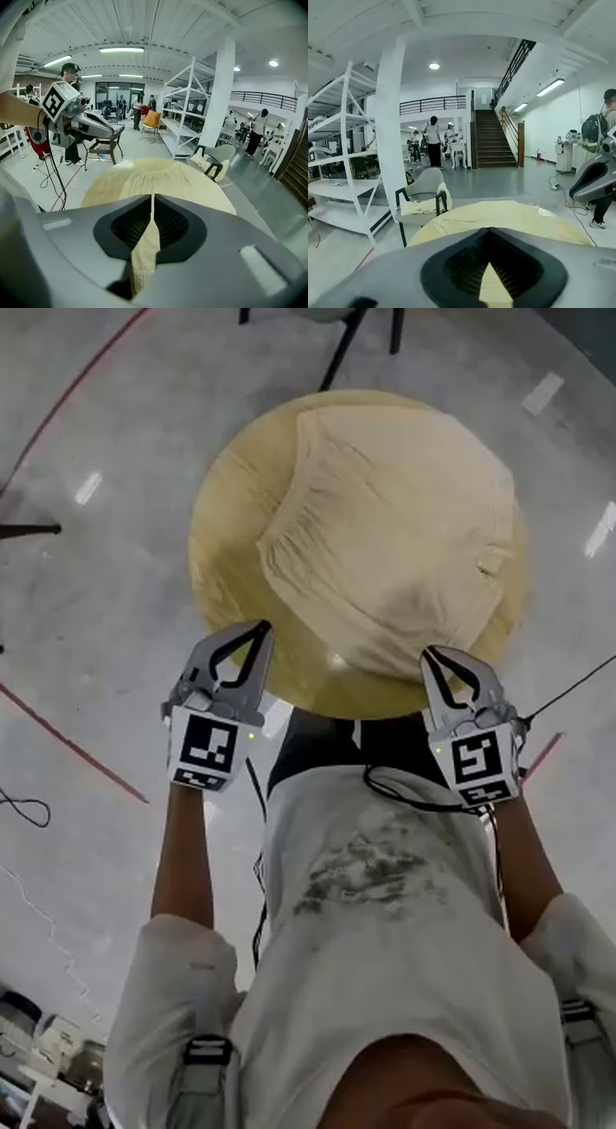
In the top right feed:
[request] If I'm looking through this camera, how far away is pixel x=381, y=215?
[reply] Approximately 146.3 cm
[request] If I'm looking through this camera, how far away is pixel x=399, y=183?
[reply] Approximately 160.0 cm
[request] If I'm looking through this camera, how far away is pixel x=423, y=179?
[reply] Approximately 132.4 cm
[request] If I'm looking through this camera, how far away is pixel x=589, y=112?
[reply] Approximately 188.5 cm
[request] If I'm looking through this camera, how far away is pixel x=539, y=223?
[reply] Approximately 33.7 cm
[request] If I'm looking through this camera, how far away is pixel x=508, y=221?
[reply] Approximately 38.7 cm
